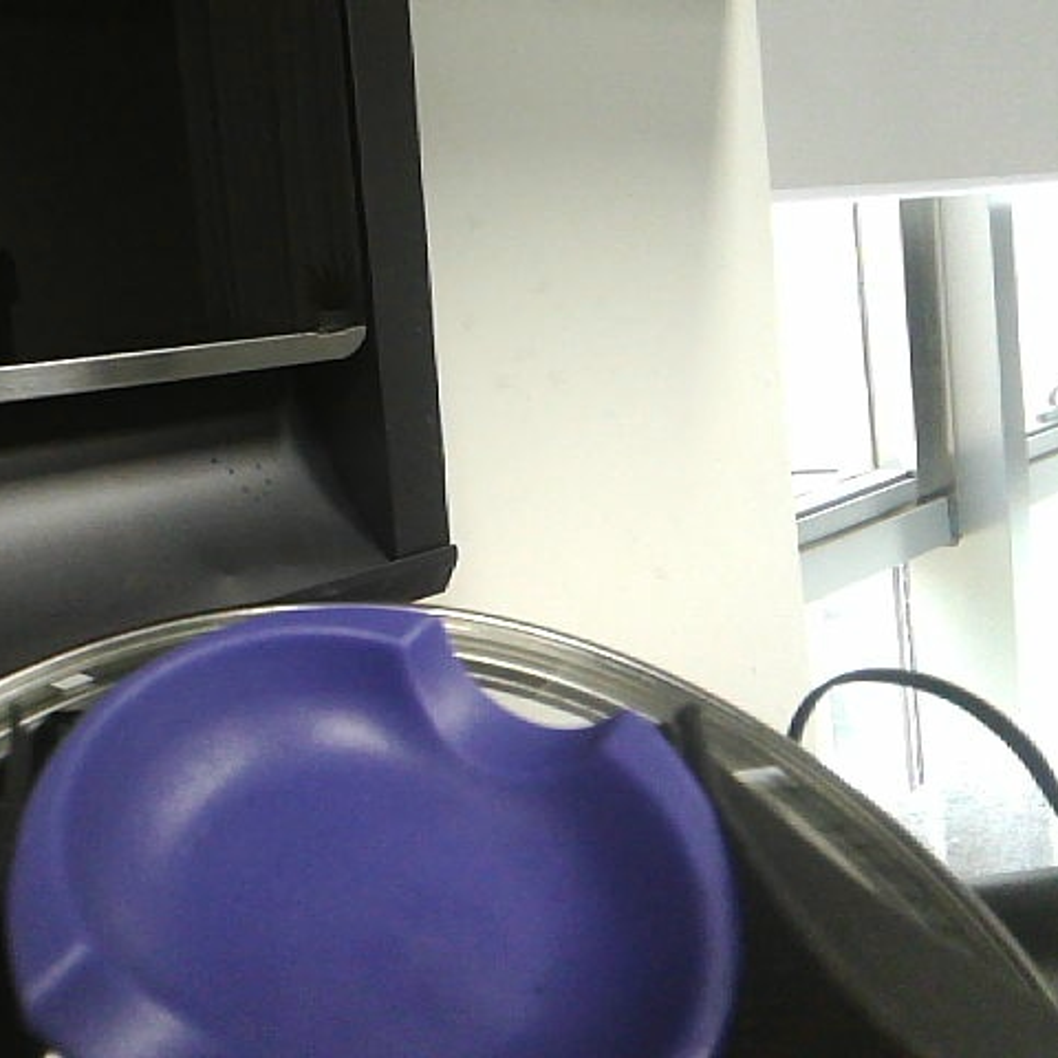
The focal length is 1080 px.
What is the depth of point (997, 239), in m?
1.447
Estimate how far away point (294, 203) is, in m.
0.460
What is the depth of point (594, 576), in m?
0.645
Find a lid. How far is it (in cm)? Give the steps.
Pixel: (296, 847)
Edges: (23, 833), (719, 833)
Size in the image = 719 - 23 = 696 px
Real size ≈ 5.3 cm
Depth = focal length * real size / size in the image = 1080 * 5.3 / 696 = 8.2 cm
